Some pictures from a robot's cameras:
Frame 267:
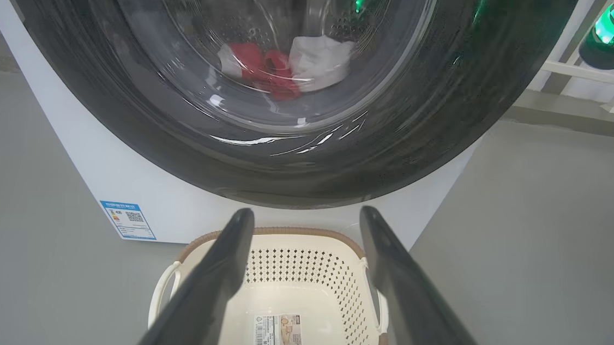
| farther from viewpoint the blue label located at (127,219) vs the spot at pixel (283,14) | blue label located at (127,219) |
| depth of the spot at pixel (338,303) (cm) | 46.4 |
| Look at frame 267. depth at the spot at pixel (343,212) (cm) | 44.7 |
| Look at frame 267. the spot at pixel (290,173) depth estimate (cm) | 34.2 |
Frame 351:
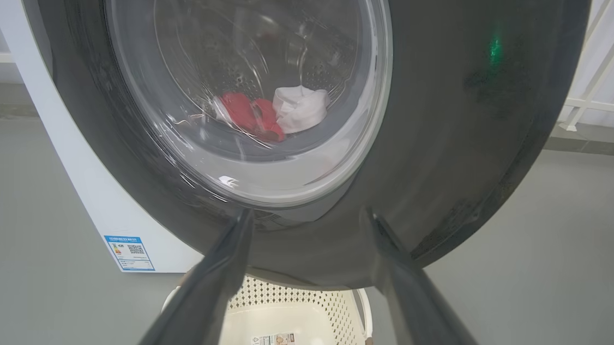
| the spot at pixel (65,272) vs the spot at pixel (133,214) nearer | spot at pixel (133,214) |
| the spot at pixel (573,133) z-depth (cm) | 118.5 |
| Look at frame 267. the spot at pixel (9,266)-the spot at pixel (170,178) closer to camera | spot at pixel (170,178) |
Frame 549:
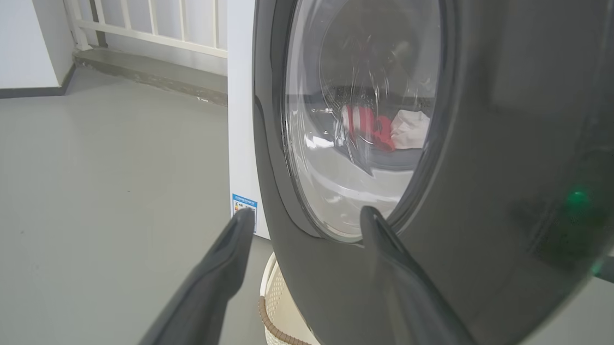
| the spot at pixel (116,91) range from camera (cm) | 136.1 |
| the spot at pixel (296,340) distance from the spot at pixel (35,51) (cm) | 164.8 |
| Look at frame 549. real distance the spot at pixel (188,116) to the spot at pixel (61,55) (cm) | 76.9 |
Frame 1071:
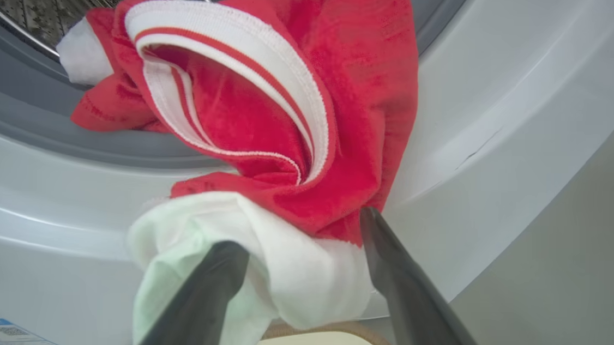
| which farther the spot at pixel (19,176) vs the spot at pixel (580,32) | spot at pixel (19,176) |
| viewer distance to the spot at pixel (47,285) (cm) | 20.8 |
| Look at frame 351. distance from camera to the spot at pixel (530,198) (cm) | 88.4 |
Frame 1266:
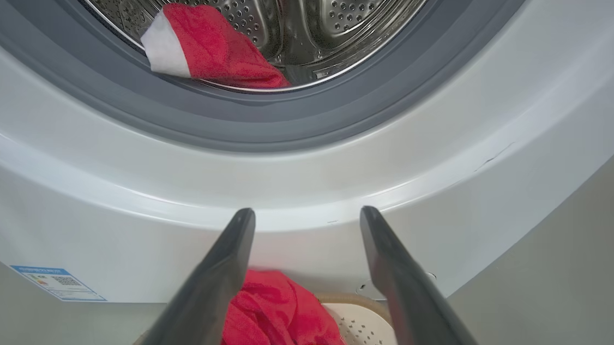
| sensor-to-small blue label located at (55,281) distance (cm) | 32.7 |
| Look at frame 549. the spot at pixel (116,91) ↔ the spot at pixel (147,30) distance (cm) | 35.8 |
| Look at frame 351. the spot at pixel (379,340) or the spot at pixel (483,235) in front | spot at pixel (379,340) |
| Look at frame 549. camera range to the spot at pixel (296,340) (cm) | 37.8 |
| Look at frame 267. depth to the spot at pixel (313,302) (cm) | 47.4 |
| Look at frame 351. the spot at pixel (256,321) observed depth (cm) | 49.9 |
